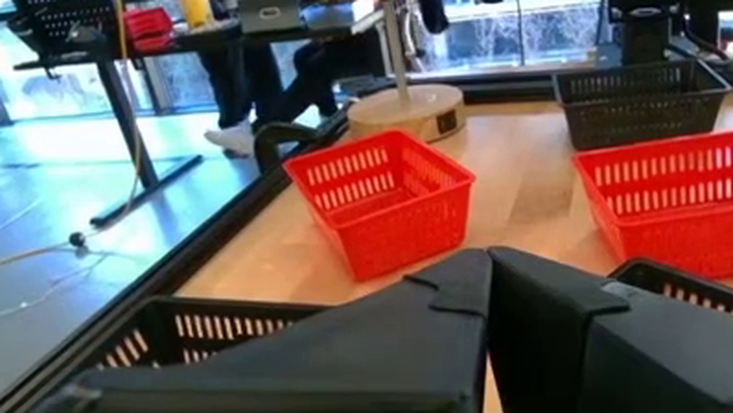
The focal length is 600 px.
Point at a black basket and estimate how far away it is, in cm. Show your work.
Pixel: (651, 102)
Edge pixels: (567, 112), (724, 95)
Size in the image = √((724 - 567)² + (112 - 95)²) = 158 px
Actual size ≈ 14.8 cm
Distance = focal length · actual size / size in the image = 600 · 14.8 / 158 = 56.2 cm
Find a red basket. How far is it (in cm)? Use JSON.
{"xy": [691, 220], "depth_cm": 36.0}
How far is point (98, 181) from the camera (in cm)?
349.3
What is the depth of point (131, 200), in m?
3.132
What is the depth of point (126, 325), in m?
0.355
